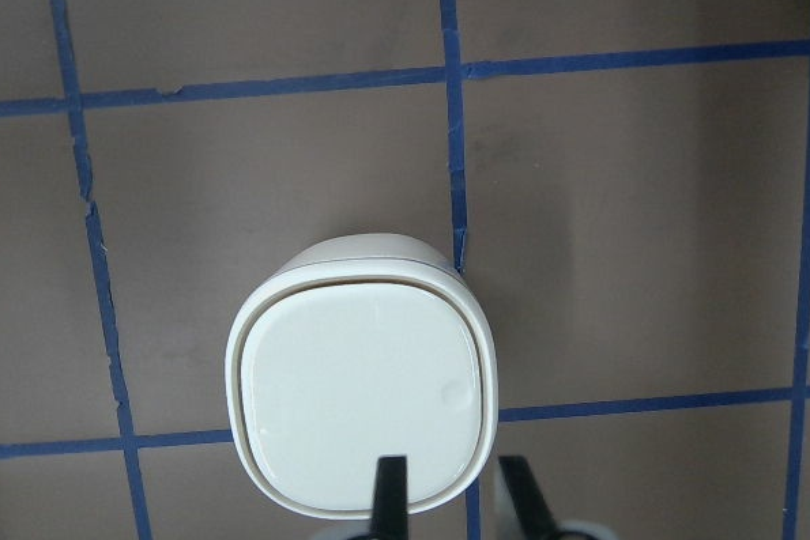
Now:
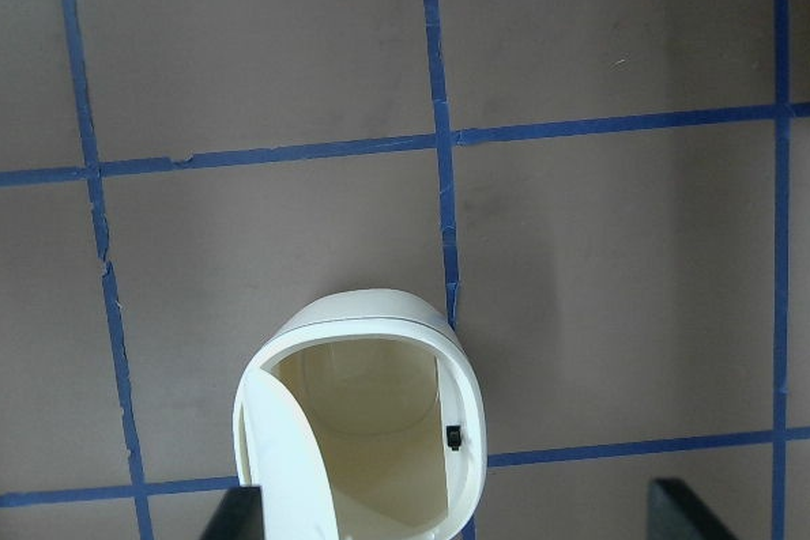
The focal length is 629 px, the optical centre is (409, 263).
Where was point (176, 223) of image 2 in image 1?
[164, 161]
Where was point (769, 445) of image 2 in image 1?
[788, 403]
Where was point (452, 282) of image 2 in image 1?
[460, 227]
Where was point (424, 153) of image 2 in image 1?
[432, 87]
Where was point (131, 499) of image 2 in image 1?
[120, 452]
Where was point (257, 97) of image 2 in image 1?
[252, 22]
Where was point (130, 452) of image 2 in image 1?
[118, 403]
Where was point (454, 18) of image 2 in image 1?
out of view
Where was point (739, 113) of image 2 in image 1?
[773, 48]
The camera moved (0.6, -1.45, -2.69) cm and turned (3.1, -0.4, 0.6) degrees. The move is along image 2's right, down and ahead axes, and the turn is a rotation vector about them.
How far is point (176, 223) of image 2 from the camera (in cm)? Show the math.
Match in image 1: (164, 161)
Lens distortion: small
Corrected for the turn = (164, 161) rotated by (-3.1, 0.4, -0.6) degrees = (170, 198)
Parallax in y = 198 - 223 = -25 px
Pixels from centre = 198 - 263 = -65 px
Depth = (focal length * move down - pixels from centre * move ahead) / parallax = (629 * (-1.45) - (-65) * (-2.69)) / (-25) = (-912.05 - 174.85) / (-25) = -1086.9 / (-25) = 43.5 cm
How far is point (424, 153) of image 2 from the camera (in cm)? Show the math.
Match in image 1: (432, 87)
Lens distortion: small
Corrected for the turn = (432, 87) rotated by (-3.1, 0.4, -0.6) degrees = (434, 123)
Parallax in y = 123 - 153 = -30 px
Pixels from centre = 123 - 263 = -140 px
Depth = (focal length * move down - pixels from centre * move ahead) / parallax = (629 * (-1.45) - (-140) * (-2.69)) / (-30) = (-912.05 - 376.6) / (-30) = -1288.65 / (-30) = 43.0 cm
